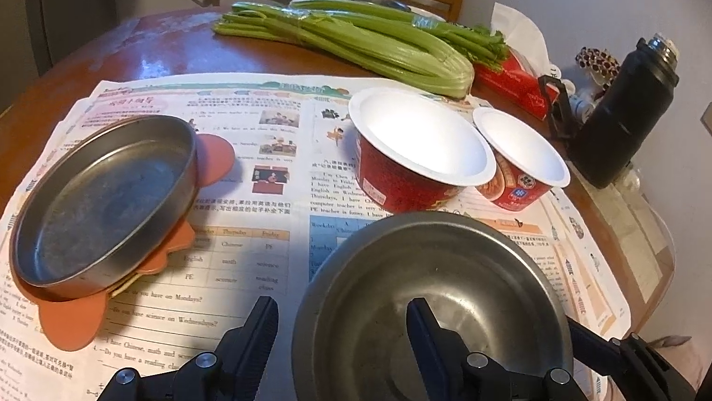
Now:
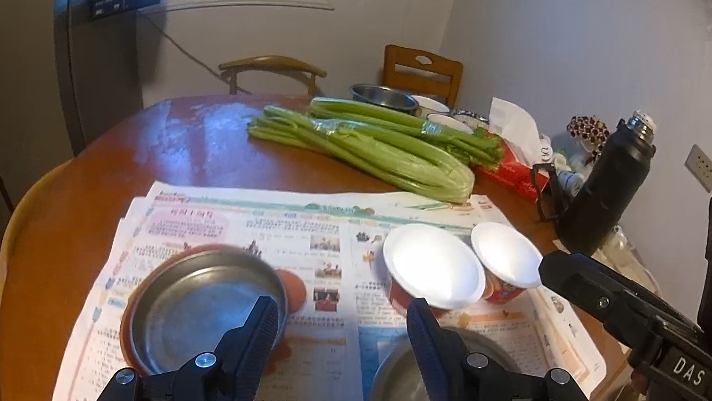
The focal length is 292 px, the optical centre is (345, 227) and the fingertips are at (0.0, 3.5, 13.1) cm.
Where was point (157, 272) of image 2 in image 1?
[64, 157]
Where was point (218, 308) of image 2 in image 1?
[124, 189]
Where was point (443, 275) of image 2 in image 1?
[438, 148]
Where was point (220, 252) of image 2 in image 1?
[138, 122]
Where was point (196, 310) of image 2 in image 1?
[99, 194]
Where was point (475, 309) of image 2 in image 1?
[480, 211]
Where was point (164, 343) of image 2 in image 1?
[56, 238]
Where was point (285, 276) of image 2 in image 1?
[209, 139]
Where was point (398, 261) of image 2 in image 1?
[376, 126]
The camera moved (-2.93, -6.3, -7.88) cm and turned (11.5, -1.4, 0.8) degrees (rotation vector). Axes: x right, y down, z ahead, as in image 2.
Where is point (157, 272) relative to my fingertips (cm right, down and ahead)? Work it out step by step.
Match in image 1: (64, 157)
Lens distortion: too large to triangulate
Depth by eye: about 22.8 cm
Right of the camera: about -17.5 cm
Down from the camera: about 4.1 cm
From the fingertips = (right, down, depth) - fingertips = (-17.5, 4.1, 22.8) - (0.0, 3.5, 13.1) = (-17.5, 0.6, 9.7) cm
Between the fingers? no
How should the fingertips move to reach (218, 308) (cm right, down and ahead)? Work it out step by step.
Match in image 1: (124, 189)
Lens distortion: too large to triangulate
Depth by eye: about 23.0 cm
Right of the camera: about -11.1 cm
Down from the camera: about 7.0 cm
From the fingertips = (right, down, depth) - fingertips = (-11.1, 7.0, 23.0) - (0.0, 3.5, 13.1) = (-11.1, 3.5, 9.9) cm
Between the fingers? no
